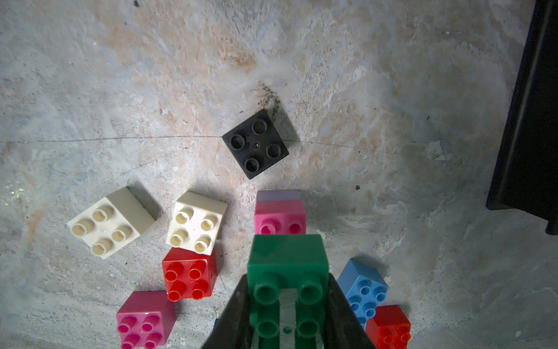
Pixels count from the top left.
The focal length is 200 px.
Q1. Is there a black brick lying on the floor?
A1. Yes, a black brick lies on the floor, apart from the others.

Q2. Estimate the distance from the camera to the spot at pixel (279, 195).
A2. Looks like 14.3 cm.

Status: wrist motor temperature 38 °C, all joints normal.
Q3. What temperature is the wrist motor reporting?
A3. The wrist motor is at 38 °C.

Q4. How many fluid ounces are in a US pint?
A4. 16 fluid ounces

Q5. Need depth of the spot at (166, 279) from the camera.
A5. Depth: 13.5 cm.

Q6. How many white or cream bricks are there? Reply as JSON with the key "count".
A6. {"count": 2}

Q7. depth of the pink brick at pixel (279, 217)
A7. Roughly 11.9 cm from the viewpoint.

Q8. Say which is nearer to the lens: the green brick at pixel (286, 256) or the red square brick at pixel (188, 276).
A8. The green brick, it seems.

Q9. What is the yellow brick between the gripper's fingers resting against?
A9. The brick between the gripper's fingers is green, not yellow.

